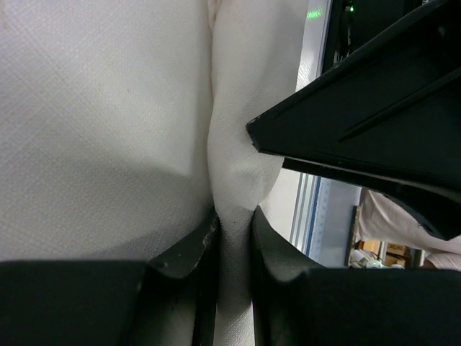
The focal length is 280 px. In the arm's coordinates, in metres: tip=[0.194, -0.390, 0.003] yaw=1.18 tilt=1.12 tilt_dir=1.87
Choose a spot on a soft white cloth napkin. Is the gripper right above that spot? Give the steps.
Soft white cloth napkin: pixel (241, 108)
Where the gripper would land: (226, 208)
Gap right in the image ~ -0.009 m (measured in the arm's xy plane; from this camera angle, the point appears right of the landing spot)
Gap up in the image ~ 0.053 m
Image right, in the arm's axes = (cos(yaw), sin(yaw)) = (cos(1.18), sin(1.18)) = (0.381, 0.925)
Image up, in the arm's axes = (-sin(yaw), cos(yaw)) = (-0.925, 0.381)
Move = gap right * image right + gap up * image up = -0.009 * (0.381, 0.925) + 0.053 * (-0.925, 0.381) = (-0.052, 0.012) m
Target = tip + move = (0.194, -0.390) + (-0.052, 0.012) = (0.142, -0.378) m
Distance to move = sqrt((-0.052)**2 + 0.012**2) = 0.053 m
Lined up (within 0.02 m)? 0.053 >= 0.02, so no
